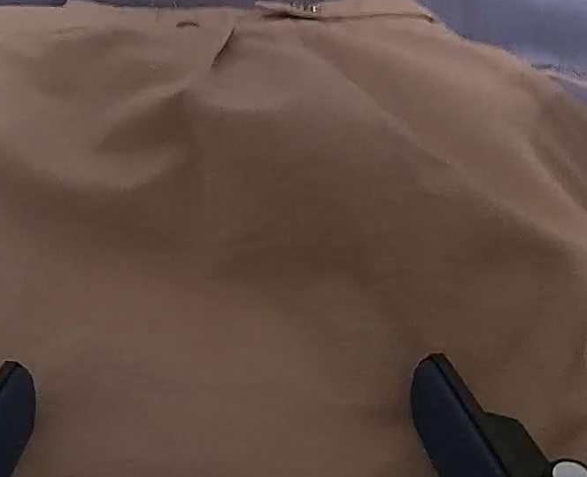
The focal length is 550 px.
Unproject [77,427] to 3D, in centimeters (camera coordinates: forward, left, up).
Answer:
(10.8, 4.6, -4.2)

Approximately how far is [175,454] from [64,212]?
0.076 metres

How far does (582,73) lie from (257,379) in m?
0.295

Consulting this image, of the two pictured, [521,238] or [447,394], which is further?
[521,238]

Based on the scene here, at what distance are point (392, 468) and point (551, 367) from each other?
0.168 ft

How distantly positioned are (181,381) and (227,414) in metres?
0.013

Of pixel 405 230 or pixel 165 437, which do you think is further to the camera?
pixel 405 230

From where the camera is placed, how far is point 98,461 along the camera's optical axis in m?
0.103

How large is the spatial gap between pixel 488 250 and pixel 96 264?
105mm

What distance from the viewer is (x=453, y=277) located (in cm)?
14.1

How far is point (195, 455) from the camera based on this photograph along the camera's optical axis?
10.7 cm

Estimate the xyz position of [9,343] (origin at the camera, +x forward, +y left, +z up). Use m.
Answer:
(0.119, 0.068, -0.027)

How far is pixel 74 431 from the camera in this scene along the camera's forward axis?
0.351 feet

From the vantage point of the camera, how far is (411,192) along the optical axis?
0.149 metres

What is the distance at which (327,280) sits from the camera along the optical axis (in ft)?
0.460

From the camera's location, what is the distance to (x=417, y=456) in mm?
112

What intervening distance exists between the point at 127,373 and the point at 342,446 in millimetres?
51

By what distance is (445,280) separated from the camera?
14.0 cm

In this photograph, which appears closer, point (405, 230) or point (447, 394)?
point (447, 394)

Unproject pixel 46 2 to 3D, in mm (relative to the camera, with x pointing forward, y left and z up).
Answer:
(256, 131, 128)

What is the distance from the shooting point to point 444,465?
0.324 ft
